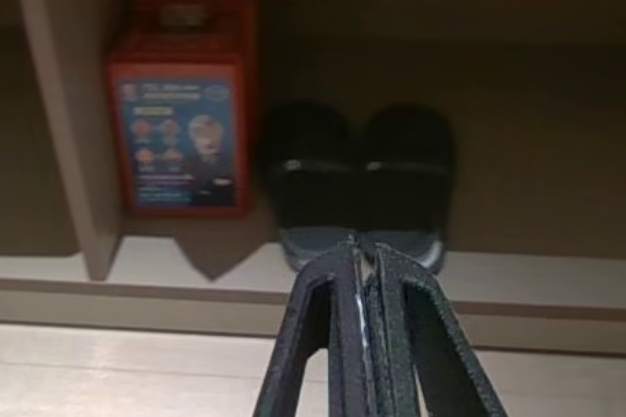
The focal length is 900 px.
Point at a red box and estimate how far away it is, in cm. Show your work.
Position in the image: (188, 45)
Opposite edges: (111, 102), (256, 102)
Size in the image = 256 − 111 = 145 px
Physical size ≈ 14.6 cm
Distance = focal length × physical size ÷ size in the image = 900 × 14.6 ÷ 145 = 90.6 cm
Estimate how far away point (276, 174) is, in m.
1.003
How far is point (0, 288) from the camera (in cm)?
96.2
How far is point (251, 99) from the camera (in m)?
0.979
